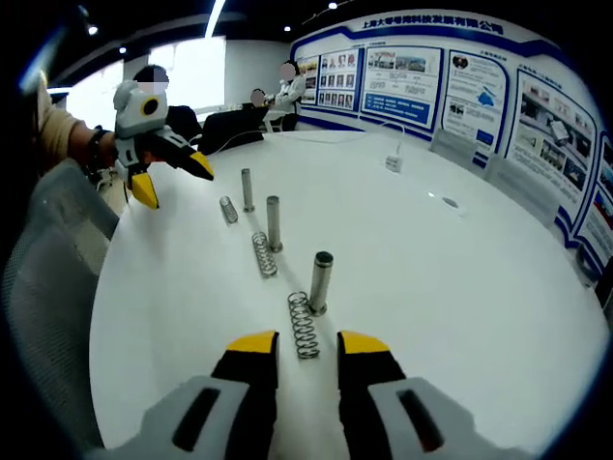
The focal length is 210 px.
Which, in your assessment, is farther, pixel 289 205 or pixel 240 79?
pixel 240 79

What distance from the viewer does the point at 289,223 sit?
0.245 meters

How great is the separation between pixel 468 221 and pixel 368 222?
222 millimetres

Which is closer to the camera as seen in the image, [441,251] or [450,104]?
[441,251]

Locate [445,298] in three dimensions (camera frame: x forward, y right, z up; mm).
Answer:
(160, 138, -67)

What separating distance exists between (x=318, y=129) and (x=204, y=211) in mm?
3690

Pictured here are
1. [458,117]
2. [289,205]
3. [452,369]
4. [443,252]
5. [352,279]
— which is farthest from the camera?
[458,117]

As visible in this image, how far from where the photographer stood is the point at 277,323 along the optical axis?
140 mm

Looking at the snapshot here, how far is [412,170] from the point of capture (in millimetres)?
484

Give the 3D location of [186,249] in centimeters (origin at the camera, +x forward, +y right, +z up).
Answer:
(19.6, -13.3, -2.1)

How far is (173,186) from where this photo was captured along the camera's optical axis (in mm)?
332

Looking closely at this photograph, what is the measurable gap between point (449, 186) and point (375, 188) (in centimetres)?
26.3

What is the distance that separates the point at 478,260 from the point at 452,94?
2107 mm

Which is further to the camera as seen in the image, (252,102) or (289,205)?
(252,102)

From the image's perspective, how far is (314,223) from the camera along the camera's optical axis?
0.248 m

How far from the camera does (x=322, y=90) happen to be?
115.90 inches

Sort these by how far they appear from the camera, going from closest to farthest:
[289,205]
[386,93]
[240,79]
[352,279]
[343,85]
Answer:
[352,279] < [289,205] < [386,93] < [343,85] < [240,79]

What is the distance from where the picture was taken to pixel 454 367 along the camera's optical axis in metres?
0.101

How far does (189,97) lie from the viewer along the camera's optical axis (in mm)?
2881

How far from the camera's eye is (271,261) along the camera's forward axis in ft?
0.611

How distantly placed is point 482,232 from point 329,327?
337mm

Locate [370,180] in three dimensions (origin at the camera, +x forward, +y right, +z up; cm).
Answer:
(38.4, 12.8, 10.0)

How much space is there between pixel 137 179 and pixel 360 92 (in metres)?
2.994
